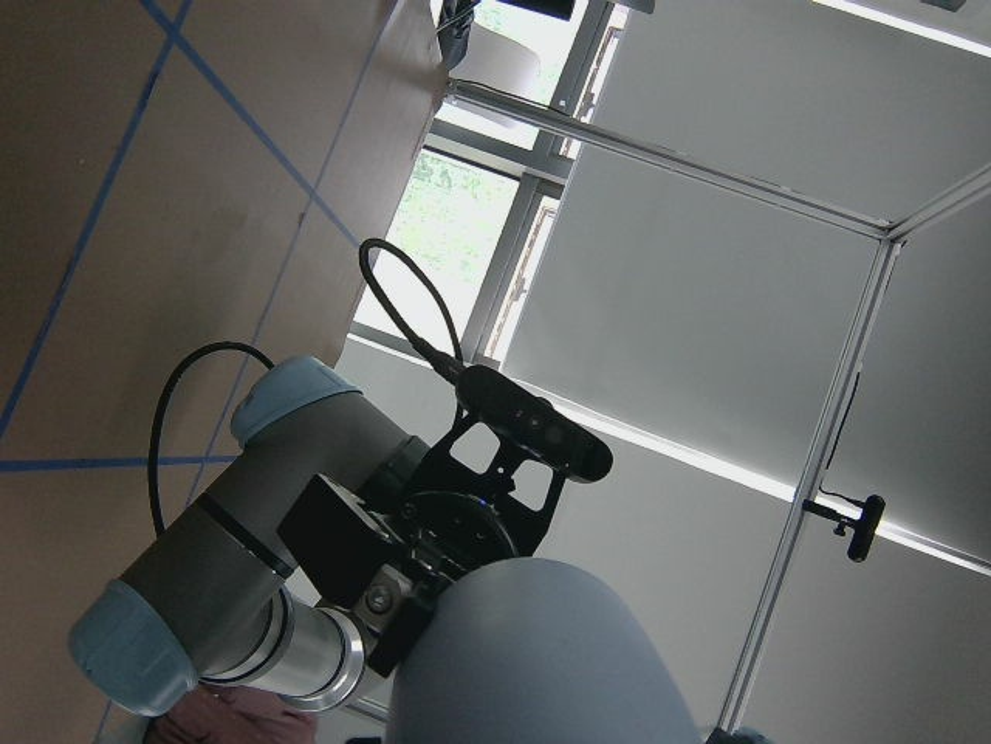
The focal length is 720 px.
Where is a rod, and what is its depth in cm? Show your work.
Pixel: (490, 99)
Edge pixels: (447, 85), (886, 232)
Size in pixels = sqrt((886 - 447)^2 + (232 - 85)^2) = 463 px
True size: about 87.1 cm
Depth = focal length * true size / size in pixels = 720 * 87.1 / 463 = 135.4 cm
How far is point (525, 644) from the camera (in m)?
0.168
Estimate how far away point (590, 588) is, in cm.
19.9
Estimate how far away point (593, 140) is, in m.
1.365
